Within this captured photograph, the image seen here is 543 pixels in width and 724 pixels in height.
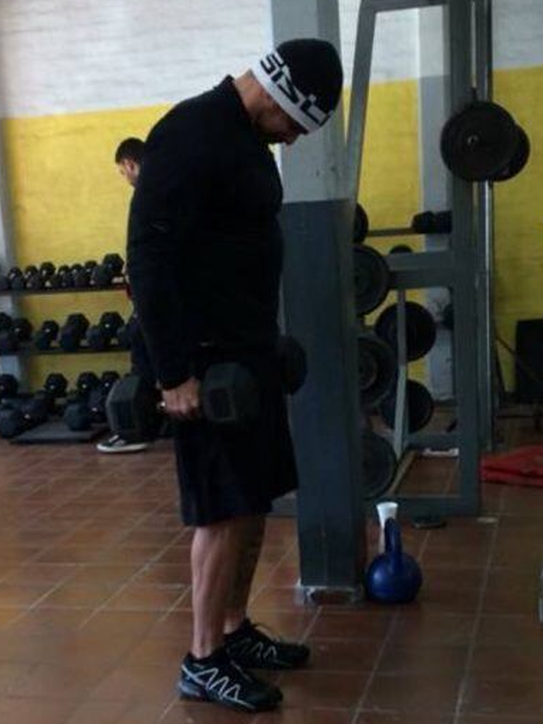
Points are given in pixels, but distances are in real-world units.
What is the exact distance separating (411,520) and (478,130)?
129cm

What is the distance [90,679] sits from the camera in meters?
2.77

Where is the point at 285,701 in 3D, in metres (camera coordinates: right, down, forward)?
(0.03, 0.76, 2.55)

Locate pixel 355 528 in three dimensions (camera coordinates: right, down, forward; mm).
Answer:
(233, 461, 3224)

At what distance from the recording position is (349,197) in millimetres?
3332

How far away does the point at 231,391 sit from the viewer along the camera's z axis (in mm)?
2275

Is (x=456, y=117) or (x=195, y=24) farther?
(x=195, y=24)

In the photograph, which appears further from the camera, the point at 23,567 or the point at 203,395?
the point at 23,567

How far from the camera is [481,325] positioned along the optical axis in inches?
193

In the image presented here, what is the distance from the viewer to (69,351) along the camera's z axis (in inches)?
253

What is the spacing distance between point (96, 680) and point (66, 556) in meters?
1.17

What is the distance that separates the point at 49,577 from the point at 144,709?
1168 mm

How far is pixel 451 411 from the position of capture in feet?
19.6

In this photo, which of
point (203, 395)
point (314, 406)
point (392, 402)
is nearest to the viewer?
point (203, 395)

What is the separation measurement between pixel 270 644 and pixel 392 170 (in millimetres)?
4075

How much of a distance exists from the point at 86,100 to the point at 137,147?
2.41m

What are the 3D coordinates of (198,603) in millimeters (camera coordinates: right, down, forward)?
(-159, 529, 2523)

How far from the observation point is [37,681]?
277cm

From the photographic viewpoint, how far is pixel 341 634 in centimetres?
296

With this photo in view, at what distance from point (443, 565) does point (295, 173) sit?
1.25 m

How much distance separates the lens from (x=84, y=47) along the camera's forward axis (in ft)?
22.1

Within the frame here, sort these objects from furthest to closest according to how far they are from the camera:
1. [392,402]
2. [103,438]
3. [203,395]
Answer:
[103,438] > [392,402] > [203,395]

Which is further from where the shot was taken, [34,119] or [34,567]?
[34,119]
